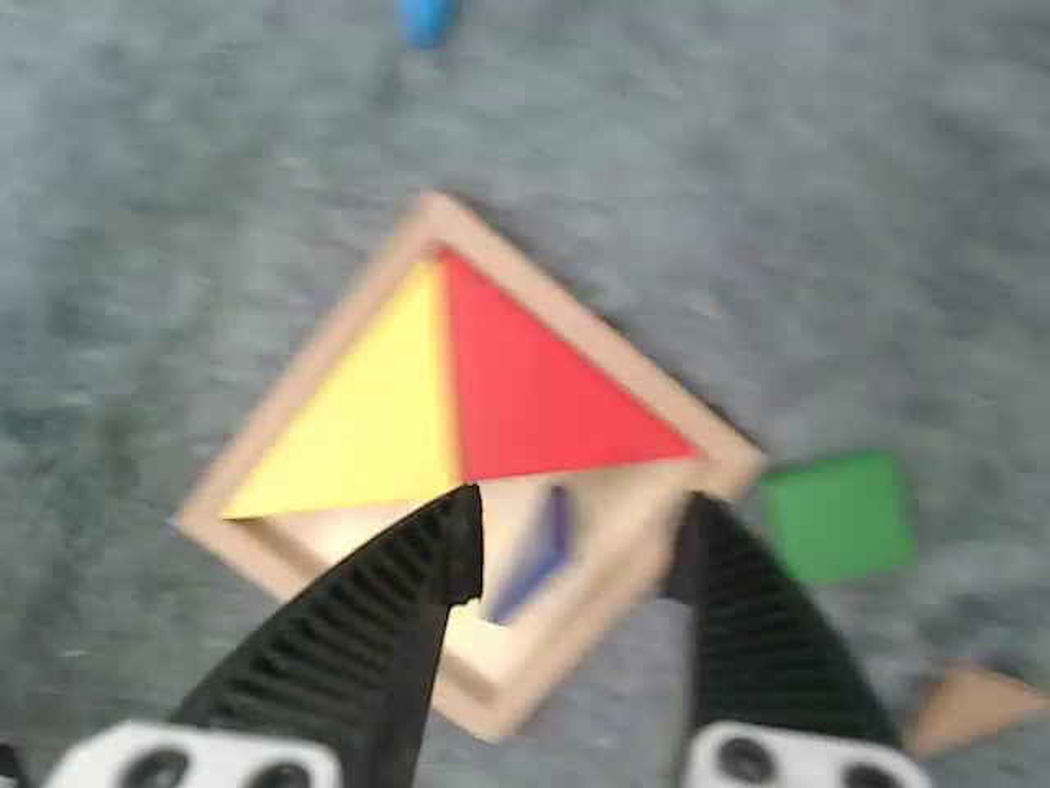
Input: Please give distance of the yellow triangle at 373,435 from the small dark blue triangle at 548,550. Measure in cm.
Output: 5.9 centimeters
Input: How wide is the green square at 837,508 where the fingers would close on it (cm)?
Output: 3.7 centimeters
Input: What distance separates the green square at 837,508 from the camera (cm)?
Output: 21.5 centimeters
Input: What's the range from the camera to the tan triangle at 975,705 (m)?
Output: 0.228 meters
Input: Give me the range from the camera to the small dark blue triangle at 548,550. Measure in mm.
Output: 202 millimeters
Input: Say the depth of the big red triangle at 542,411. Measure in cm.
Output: 20.7 centimeters
